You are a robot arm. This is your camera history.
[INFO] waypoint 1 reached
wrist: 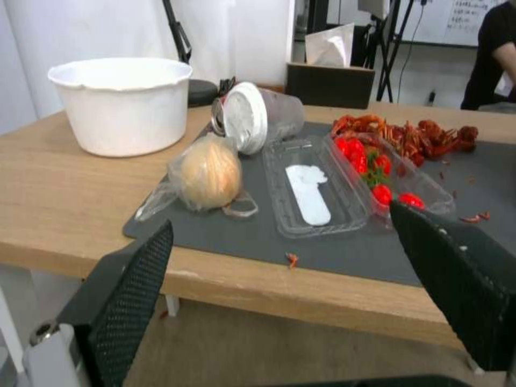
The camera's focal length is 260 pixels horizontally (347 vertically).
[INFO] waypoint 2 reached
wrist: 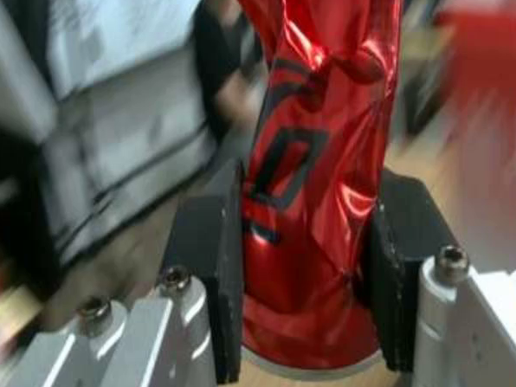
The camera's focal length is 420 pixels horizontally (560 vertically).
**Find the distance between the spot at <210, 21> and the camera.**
1814 mm

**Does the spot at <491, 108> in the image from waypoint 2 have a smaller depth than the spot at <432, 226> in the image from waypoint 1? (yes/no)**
no

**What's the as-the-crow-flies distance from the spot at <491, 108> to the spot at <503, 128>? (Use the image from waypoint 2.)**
15 mm

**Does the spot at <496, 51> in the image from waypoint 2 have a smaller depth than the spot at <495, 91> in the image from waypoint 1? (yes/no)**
yes

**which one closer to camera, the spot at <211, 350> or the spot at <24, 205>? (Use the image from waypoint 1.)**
the spot at <24, 205>

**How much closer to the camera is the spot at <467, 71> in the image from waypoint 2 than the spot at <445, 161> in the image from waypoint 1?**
149 mm

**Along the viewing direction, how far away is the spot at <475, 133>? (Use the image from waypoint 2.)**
343 mm

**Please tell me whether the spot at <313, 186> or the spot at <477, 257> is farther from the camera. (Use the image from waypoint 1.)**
the spot at <313, 186>

